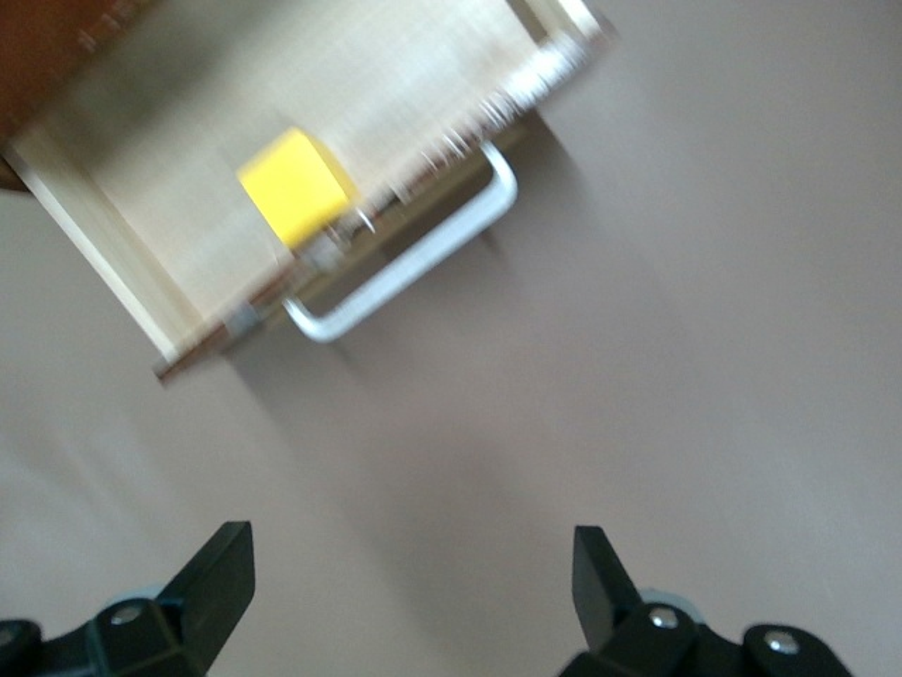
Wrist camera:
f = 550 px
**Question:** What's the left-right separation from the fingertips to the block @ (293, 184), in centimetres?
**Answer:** 8.1 cm left

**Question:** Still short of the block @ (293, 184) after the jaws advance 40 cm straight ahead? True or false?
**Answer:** false

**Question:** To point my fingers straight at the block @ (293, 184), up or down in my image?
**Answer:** up

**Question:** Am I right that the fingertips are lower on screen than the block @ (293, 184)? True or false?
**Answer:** true

